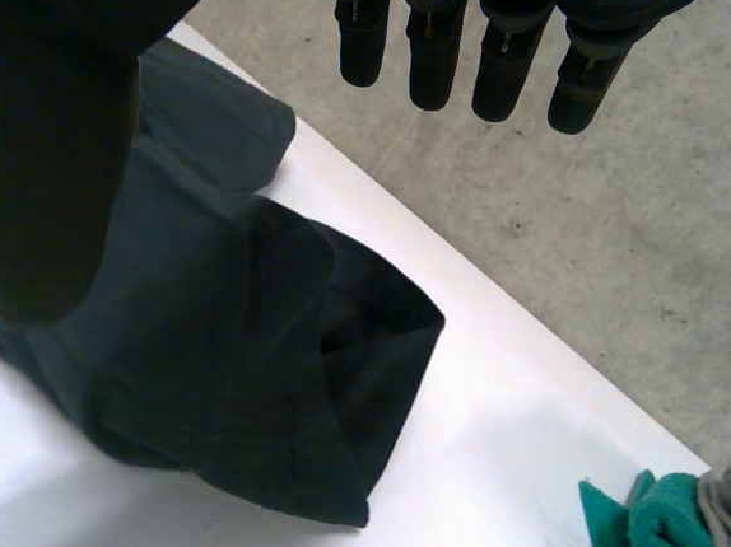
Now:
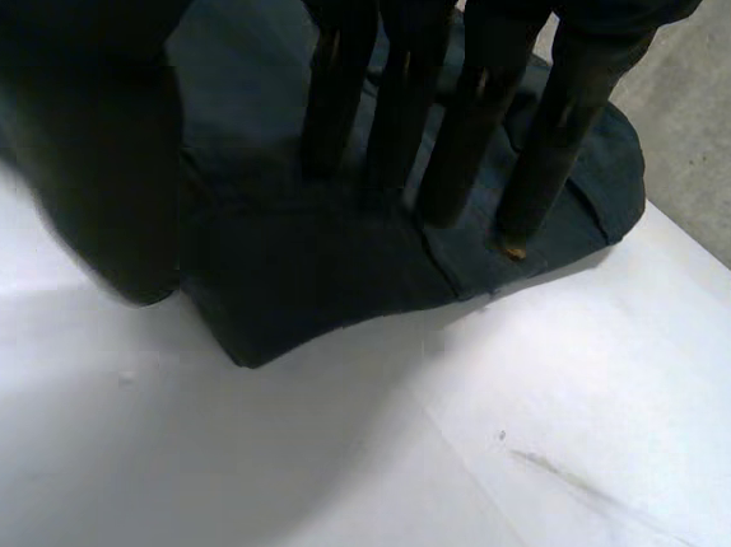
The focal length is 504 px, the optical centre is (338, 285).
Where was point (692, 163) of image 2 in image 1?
[450, 191]
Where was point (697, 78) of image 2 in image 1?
[444, 126]
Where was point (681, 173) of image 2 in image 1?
[444, 200]
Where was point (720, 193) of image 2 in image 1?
[470, 214]
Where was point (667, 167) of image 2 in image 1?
[434, 195]
